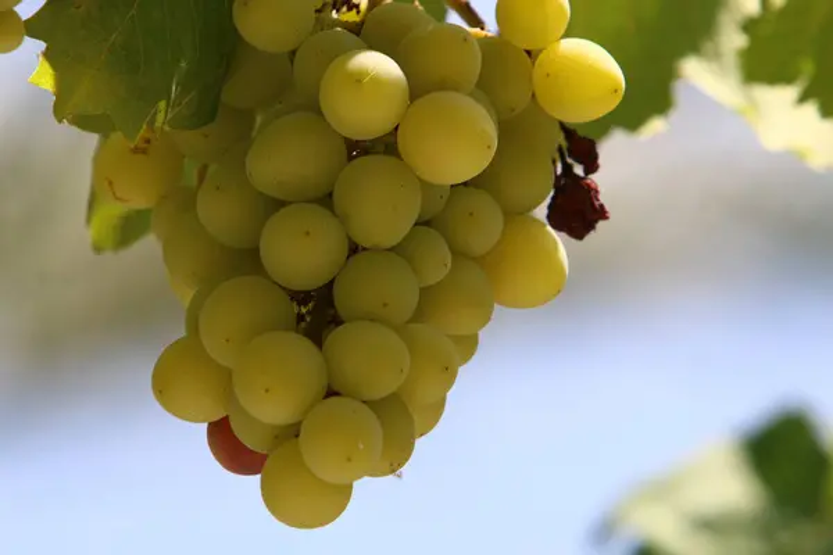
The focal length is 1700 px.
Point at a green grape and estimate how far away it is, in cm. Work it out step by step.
Location: (296, 158)
Opposite edges: (247, 172), (343, 143)
Span in the image = sqrt((343 - 247)^2 + (172 - 143)^2) = 100 px
Real span: about 1.9 cm
Distance from the camera = focal length * real span / span in the image = 1700 * 1.9 / 100 = 32.3 cm
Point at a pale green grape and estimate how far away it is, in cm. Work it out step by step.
Location: (233, 203)
Opposite edges: (225, 156), (242, 247)
Span in the image = sqrt((242 - 225)^2 + (247 - 156)^2) = 93 px
Real span: about 1.8 cm
Distance from the camera = focal length * real span / span in the image = 1700 * 1.8 / 93 = 32.9 cm
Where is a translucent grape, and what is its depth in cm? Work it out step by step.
Location: (447, 138)
Opposite edges: (397, 132), (496, 143)
Span in the image = sqrt((496 - 397)^2 + (143 - 132)^2) = 100 px
Real span: about 1.8 cm
Distance from the camera = focal length * real span / span in the image = 1700 * 1.8 / 100 = 30.6 cm
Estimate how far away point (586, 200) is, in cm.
35.1
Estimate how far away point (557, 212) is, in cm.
35.3
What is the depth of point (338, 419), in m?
0.296
